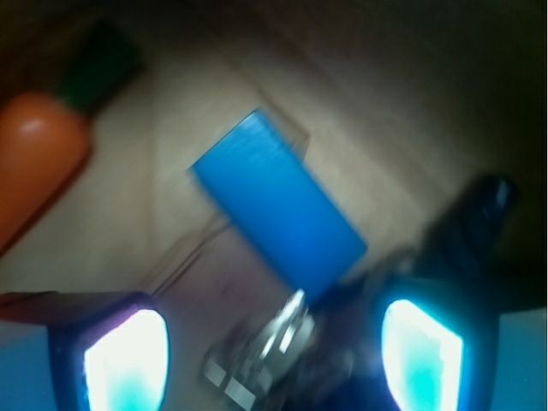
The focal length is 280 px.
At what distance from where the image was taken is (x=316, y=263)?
102 mm

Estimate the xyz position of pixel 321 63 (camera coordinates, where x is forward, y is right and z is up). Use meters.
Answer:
(0.113, 0.025, 0.060)

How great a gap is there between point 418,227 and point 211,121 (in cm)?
9.5

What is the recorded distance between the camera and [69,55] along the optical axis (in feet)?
0.349

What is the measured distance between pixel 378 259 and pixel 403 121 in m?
0.058

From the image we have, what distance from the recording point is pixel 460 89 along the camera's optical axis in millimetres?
116

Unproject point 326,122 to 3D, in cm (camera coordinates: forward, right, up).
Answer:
(11.4, 2.7, 3.6)

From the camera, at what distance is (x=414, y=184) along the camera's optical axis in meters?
0.115

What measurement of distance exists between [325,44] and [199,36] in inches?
2.05

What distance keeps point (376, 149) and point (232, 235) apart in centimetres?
6.8

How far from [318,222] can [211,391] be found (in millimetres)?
82

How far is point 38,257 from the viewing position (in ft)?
0.355

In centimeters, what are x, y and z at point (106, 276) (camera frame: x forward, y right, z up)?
(11.0, -6.1, -2.6)

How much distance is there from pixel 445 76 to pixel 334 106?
5.3 cm

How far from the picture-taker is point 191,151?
11.2 cm

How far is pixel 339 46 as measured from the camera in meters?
0.113

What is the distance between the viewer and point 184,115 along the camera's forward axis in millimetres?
112

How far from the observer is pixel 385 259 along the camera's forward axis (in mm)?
114
